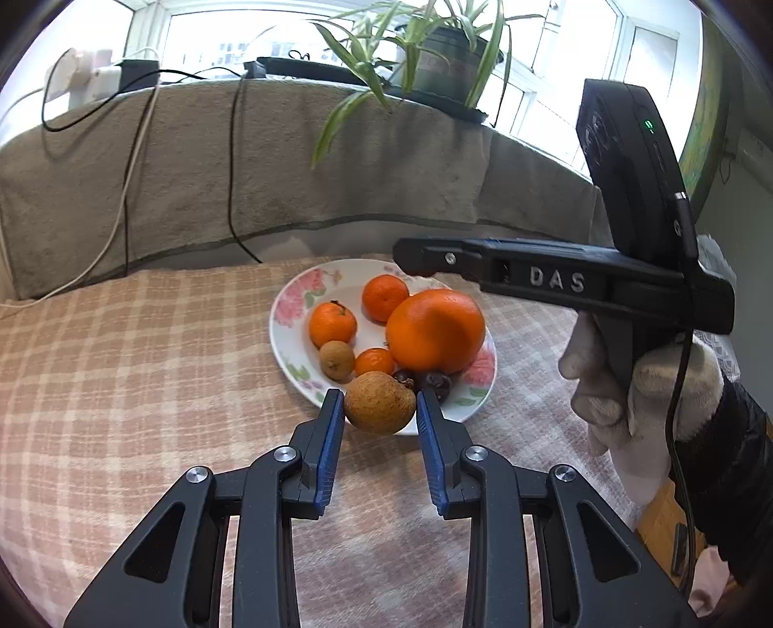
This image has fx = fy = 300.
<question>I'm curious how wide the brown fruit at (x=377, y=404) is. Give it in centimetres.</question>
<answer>Close to 2.8 cm.</answer>
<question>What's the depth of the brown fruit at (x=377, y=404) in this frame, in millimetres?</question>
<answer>Approximately 109 mm.</answer>
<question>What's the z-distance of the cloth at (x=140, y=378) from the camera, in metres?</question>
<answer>It's 0.167 m away.</answer>
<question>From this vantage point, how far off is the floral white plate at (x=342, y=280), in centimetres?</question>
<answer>Maybe 26.9 cm.</answer>
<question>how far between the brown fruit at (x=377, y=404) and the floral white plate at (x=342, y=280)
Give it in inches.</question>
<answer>Best guess: 7.0 in.</answer>
